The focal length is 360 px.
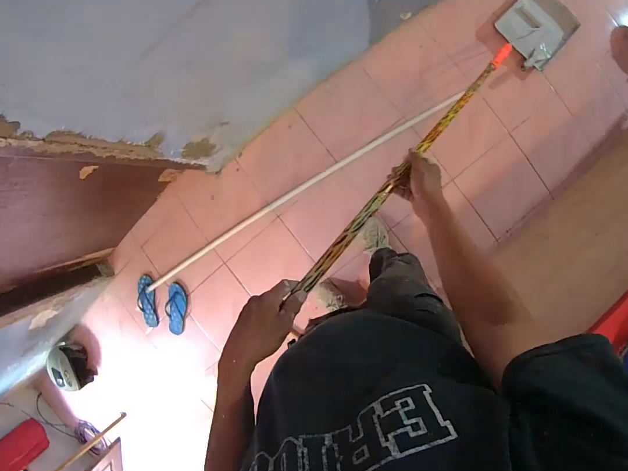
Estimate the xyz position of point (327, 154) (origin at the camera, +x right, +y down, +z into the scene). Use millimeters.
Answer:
(46, -291, 1277)

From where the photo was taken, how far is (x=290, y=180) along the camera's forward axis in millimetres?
1331

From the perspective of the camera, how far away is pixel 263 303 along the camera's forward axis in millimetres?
472

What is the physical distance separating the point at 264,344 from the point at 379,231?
35.52 inches

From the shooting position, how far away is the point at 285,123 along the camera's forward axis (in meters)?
1.287

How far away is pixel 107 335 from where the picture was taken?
1.498 metres

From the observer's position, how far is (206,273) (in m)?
1.422

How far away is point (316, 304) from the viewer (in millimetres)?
1294

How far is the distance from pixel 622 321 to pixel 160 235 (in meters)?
1.547

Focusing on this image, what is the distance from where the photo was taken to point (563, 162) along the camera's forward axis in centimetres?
115.3

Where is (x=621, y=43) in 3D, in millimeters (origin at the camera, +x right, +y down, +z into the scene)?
(1325, -848, 971)

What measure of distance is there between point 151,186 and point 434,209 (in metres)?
1.139

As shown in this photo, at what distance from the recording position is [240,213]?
1376 mm

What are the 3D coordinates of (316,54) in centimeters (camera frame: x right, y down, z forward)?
(-1.0, -55.7, 101.8)

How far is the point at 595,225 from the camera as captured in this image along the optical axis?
78.2 centimetres

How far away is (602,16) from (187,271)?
2.174 m
